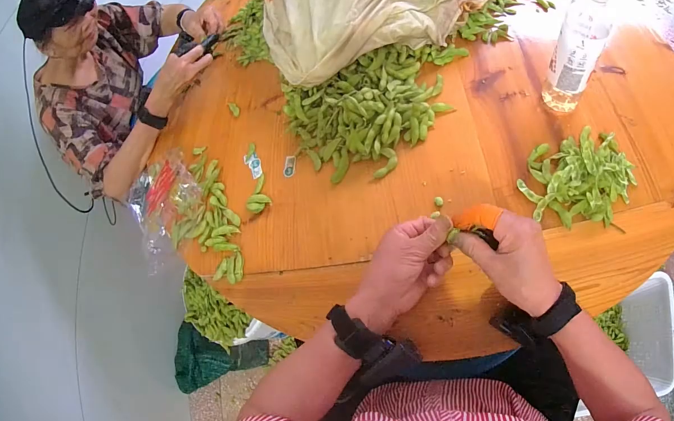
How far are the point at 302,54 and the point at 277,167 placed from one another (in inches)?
6.70

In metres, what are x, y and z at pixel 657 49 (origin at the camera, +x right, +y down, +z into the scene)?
(0.583, -0.304, 0.385)

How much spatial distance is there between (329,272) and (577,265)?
12.34 inches

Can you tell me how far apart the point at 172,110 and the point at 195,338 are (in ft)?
2.433

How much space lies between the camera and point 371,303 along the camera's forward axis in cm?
32.6

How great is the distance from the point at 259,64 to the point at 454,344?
56.9 cm

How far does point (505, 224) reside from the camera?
29.1cm

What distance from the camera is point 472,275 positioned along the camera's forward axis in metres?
0.384

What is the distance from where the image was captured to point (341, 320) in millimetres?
340

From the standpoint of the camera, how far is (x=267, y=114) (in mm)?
554

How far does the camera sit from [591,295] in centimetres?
33.4

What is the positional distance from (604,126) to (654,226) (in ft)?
0.562

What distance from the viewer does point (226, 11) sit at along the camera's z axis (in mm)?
757

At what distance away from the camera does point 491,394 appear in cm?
37.7

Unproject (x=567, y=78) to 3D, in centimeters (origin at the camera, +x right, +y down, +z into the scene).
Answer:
(29.0, -17.2, 34.9)

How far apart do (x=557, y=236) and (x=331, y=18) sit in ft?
1.436

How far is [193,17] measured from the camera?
0.616 meters

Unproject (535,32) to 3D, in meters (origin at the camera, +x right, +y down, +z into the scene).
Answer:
(0.336, -0.320, 0.479)
